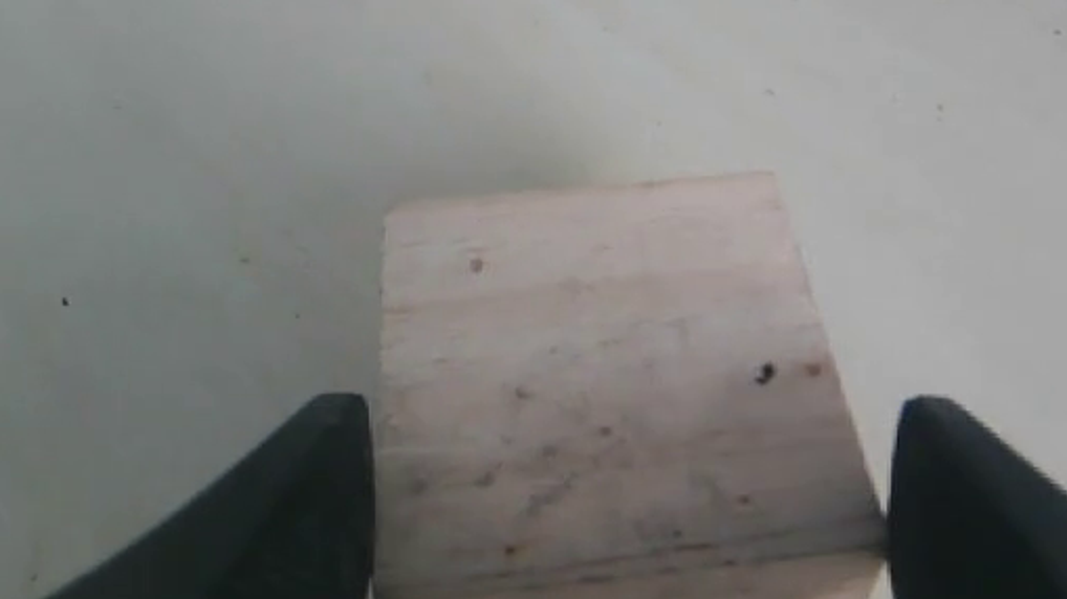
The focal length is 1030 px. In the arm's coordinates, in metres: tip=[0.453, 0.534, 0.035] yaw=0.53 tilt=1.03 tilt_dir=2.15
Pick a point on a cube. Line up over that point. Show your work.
Cube: at (613, 438)
Where the gripper would land: (624, 474)
Offset right in the picture ≈ -0.001 m
Offset up in the picture ≈ 0.005 m
Picture right, in the arm's axes = (cos(yaw), sin(yaw)) = (cos(0.53), sin(0.53)) = (0.863, 0.506)
Picture up, in the arm's axes = (-sin(yaw), cos(yaw)) = (-0.506, 0.863)
Move = offset right · picture right + offset up · picture up = -0.001 · (0.863, 0.506) + 0.005 · (-0.506, 0.863) = (-0.003, 0.004) m
Target = tip + move = (0.453, 0.534) + (-0.003, 0.004) = (0.450, 0.538) m
Length of the move = √((-0.003)² + 0.004²) = 0.005 m
Lined up before the move (within 0.02 m)? 0.005 < 0.02, so yes
